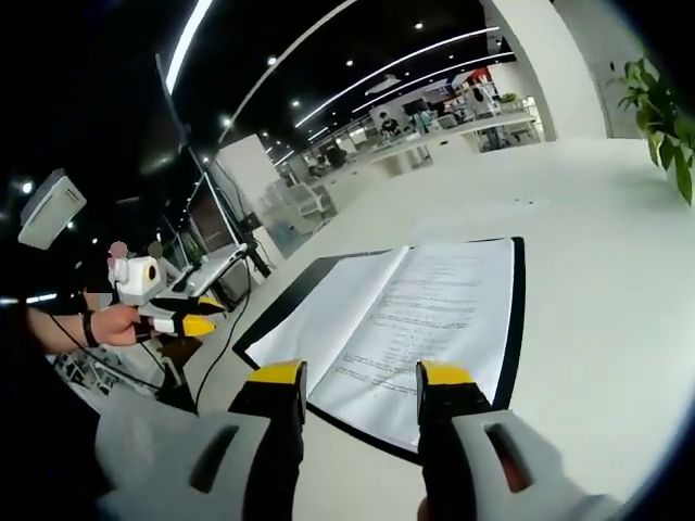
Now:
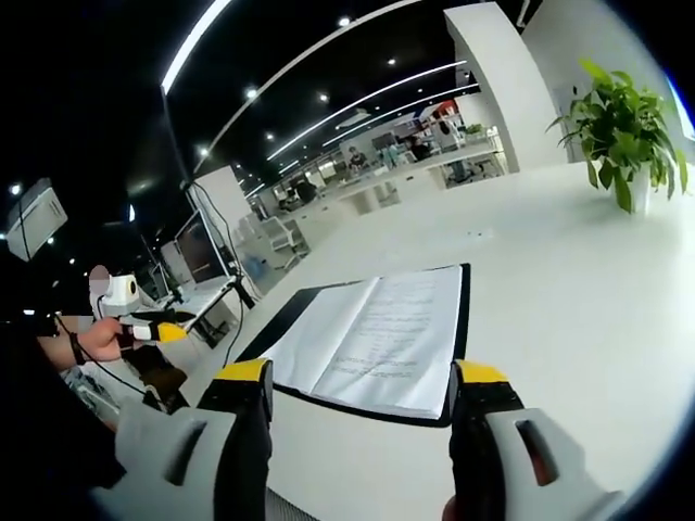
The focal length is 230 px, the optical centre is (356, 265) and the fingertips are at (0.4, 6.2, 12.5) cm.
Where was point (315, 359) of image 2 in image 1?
[319, 352]
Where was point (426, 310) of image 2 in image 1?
[468, 296]
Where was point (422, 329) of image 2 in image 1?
[463, 323]
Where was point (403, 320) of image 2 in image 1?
[437, 309]
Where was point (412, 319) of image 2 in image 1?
[449, 308]
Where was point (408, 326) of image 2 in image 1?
[444, 318]
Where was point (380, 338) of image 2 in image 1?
[404, 332]
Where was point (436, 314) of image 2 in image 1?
[481, 301]
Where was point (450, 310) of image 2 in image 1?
[501, 295]
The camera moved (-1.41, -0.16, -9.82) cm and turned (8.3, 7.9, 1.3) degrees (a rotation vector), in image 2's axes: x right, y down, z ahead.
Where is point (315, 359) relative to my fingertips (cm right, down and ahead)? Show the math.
Same point in image 1: (319, 352)
Lens distortion: too large to triangulate
Depth by eye ≈ 35.8 cm
Right of the camera ≈ -6.8 cm
Down from the camera ≈ 15.8 cm
Offset = (right, down, depth) - fingertips = (-6.8, 15.8, 35.8) - (0.4, 6.2, 12.5) = (-7.2, 9.6, 23.3) cm
Would the fingertips close on that exact spot? no
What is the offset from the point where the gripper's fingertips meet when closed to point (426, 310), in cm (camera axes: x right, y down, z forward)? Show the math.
Same point in image 1: (468, 296)
Lens distortion: small
With the camera's turn undone = (468, 296) rotated by (-8.3, -7.9, -1.3) degrees = (435, 326)
Shift in y = 326 - 310 = 16 px
Pixels from centre = 326 - 265 = 61 px
Depth = (focal length * move down - pixels from centre * move ahead) / shift = (230 * (-0.16) - 61 * (-9.82)) / 16 = (-36.8 - (-599.02)) / 16 = 562.22 / 16 = 35.1 cm
Right of the camera ≈ 11.2 cm
Down from the camera ≈ 7.3 cm
Offset = (right, down, depth) - fingertips = (11.2, 7.3, 35.1) - (0.4, 6.2, 12.5) = (10.8, 1.1, 22.6) cm
Would the fingertips close on that exact spot? no
